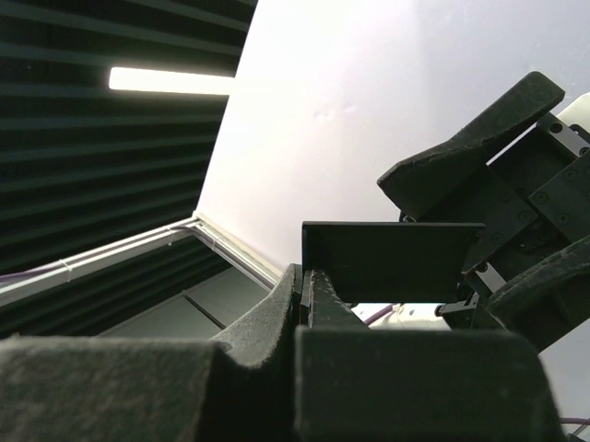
1. I want to know how far the surface at (28, 235) is from the camera. [m] No need to be exact.
3.08 m
2. I want to know how far the surface at (554, 136) is from the camera. [m] No need to be exact.
0.20 m
3. I want to know how far the surface at (257, 317) is from the camera. [m] No need to be exact.
0.09 m
4. I want to know how far the surface at (51, 297) is from the camera. [m] No need to be exact.
3.43 m
5. I want to know how far the surface at (53, 219) is from the camera. [m] No need to be exact.
3.22 m
